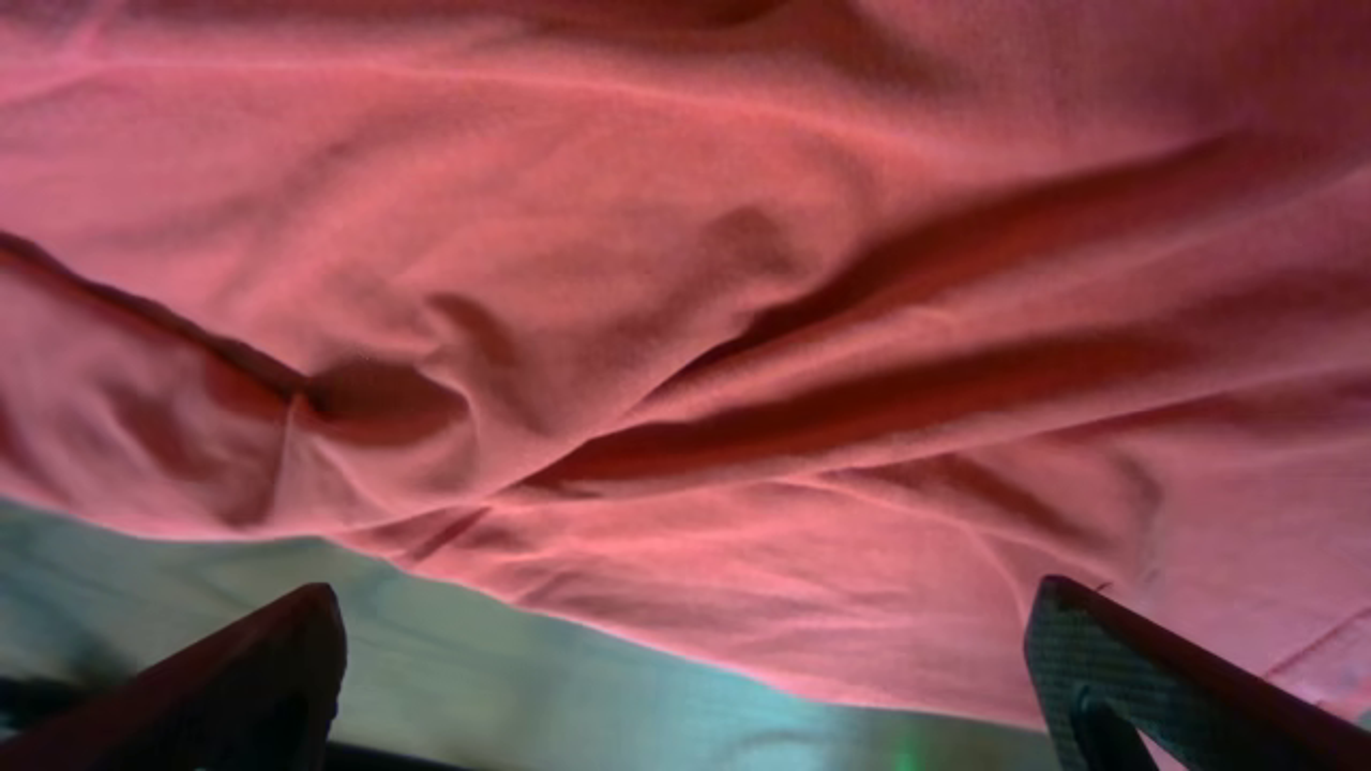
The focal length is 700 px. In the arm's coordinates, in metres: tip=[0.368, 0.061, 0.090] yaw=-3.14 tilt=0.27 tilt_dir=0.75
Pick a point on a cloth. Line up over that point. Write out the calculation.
Cloth: at (750, 322)
Spot straight below the gripper: (759, 296)
Offset right in the image ≈ -0.001 m
Offset up in the image ≈ -0.008 m
Image right, in the arm's axes = (cos(yaw), sin(yaw)) = (cos(-3.14), sin(-3.14)) = (-1.000, -0.002)
Image up, in the arm's axes = (-sin(yaw), cos(yaw)) = (0.002, -1.000)
Move = offset right × image right + offset up × image up = -0.001 × (-1.000, -0.002) + (-0.008) × (0.002, -1.000) = (0.001, 0.008) m
New position = tip + move = (0.368, 0.061) + (0.001, 0.008) = (0.369, 0.069) m
Length of the move = √(0.001² + 0.008²) = 0.008 m
Lined up before moving (within 0.02 m)? 0.008 < 0.02, so yes
